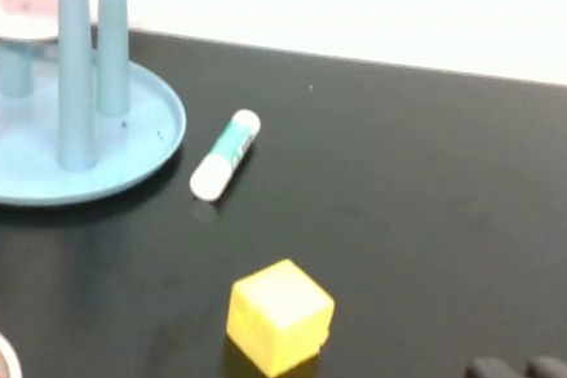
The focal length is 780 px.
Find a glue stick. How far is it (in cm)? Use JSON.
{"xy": [211, 178], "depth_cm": 48.5}
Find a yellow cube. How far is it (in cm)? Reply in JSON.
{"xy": [279, 319], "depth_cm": 36.3}
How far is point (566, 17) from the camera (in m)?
0.641
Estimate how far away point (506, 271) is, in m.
0.460
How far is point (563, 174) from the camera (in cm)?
54.8
